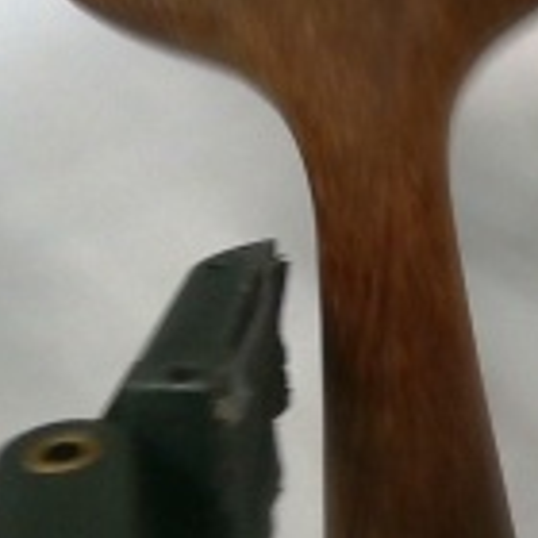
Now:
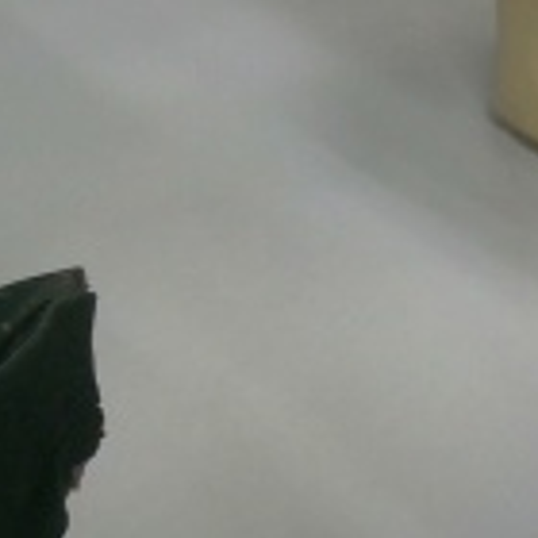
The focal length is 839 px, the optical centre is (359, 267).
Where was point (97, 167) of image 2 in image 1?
[169, 243]
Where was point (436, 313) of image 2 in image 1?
[518, 399]
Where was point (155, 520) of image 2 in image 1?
out of view
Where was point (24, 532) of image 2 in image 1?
on the gripper
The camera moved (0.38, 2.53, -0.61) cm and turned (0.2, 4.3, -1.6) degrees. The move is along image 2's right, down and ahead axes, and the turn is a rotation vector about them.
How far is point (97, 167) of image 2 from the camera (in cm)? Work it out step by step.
Match in image 1: (169, 243)
Lens distortion: small
Without the rotation = (169, 243) rotated by (-0.2, -4.3, 1.6) degrees = (102, 239)
Disparity in y = 239 - 167 = 72 px
Pixels from centre = 239 - 267 = -28 px
Depth = (focal length · move down - pixels from centre · move ahead) / disparity = (839 · 2.53 - (-28) · (-0.61)) / 72 = (2122.67 - 17.08) / 72 = 2105.59 / 72 = 29.2 cm
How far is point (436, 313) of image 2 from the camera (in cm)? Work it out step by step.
Match in image 1: (518, 399)
Lens distortion: small
Without the rotation = (518, 399) rotated by (-0.2, -4.3, 1.6) degrees = (450, 404)
Disparity in y = 404 - 313 = 91 px
Pixels from centre = 404 - 267 = 137 px
Depth = (focal length · move down - pixels from centre · move ahead) / disparity = (839 · 2.53 - 137 · (-0.61)) / 91 = (2122.67 - (-83.57)) / 91 = 2206.24 / 91 = 24.2 cm
